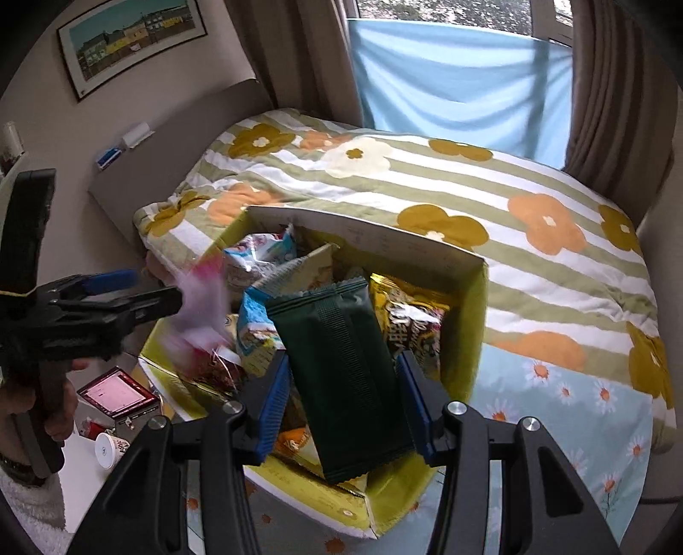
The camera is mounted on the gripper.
Locate a green packet and estimate the distance from the camera (millimetres). -> (x=342, y=376), 109 mm
